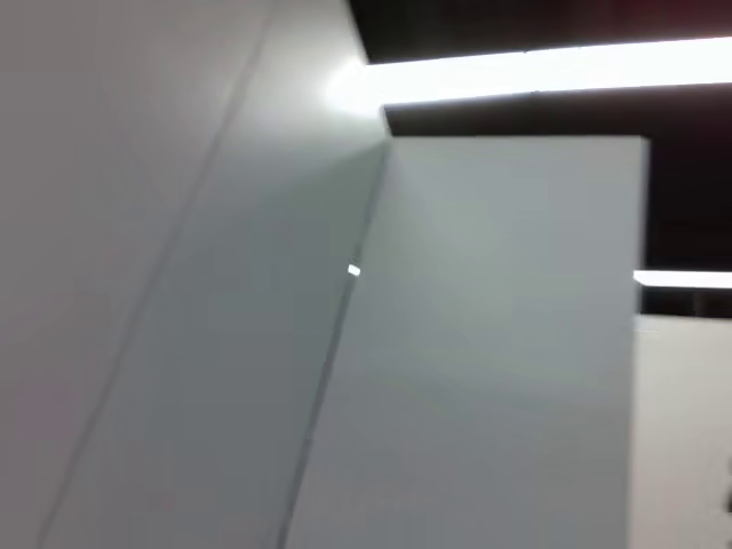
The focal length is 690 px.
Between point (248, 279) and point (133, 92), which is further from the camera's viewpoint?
point (248, 279)

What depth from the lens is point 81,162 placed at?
521mm

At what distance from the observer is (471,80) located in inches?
52.83

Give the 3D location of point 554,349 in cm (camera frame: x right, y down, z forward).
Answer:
(26.0, 9.6, 92.9)

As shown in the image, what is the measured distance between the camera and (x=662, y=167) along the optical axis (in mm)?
3140

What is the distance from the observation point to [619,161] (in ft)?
3.470

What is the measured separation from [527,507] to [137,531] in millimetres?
460

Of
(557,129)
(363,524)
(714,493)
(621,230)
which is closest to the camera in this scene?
(363,524)

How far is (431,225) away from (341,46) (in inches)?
11.67

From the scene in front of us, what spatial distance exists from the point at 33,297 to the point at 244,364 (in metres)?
0.299

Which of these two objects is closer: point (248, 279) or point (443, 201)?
point (248, 279)

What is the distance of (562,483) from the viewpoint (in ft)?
2.750

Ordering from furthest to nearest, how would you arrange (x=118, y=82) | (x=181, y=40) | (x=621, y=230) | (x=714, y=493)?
(x=714, y=493) → (x=621, y=230) → (x=181, y=40) → (x=118, y=82)

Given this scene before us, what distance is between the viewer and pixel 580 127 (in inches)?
121.90

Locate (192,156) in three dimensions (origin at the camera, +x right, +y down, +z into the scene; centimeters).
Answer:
(-15.5, -11.4, 65.4)

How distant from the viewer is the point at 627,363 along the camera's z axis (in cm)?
89.8

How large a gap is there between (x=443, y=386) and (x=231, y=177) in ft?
1.349

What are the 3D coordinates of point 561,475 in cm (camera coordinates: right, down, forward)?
(24.3, 23.8, 84.3)

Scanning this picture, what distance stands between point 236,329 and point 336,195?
32.8 cm

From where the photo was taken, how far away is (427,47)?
9.694ft

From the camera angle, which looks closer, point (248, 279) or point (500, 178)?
point (248, 279)

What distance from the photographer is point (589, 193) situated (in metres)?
1.041

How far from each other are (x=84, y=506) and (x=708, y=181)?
3.206m
